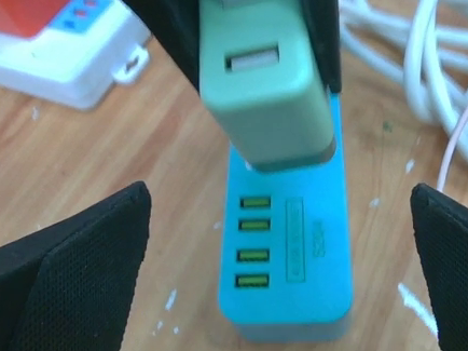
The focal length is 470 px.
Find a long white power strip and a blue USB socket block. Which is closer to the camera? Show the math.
Long white power strip: pixel (65, 65), depth ≈ 25.6 cm
Blue USB socket block: pixel (287, 257), depth ≈ 17.2 cm
Depths: 17.2 < 25.6
Answer: blue USB socket block
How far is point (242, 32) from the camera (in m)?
0.105
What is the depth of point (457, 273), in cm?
10.9
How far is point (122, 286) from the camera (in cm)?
12.3
